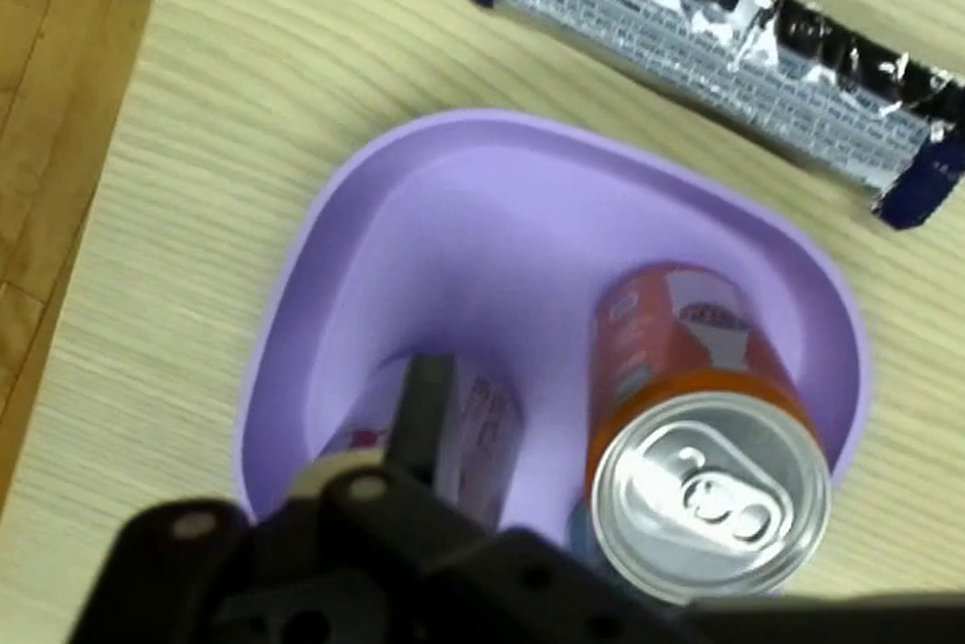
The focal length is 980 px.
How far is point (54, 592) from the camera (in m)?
0.374
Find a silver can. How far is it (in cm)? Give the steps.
Location: (710, 498)
Endpoints: (590, 509), (829, 480)
Apparent span = sqrt((829 - 590)^2 + (509 - 480)^2) = 241 px
Actual span ≈ 5.5 cm
Distance from the camera = focal length * actual span / apparent span = 980 * 5.5 / 241 = 22.4 cm
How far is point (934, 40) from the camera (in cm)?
29.3
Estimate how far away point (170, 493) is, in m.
0.358
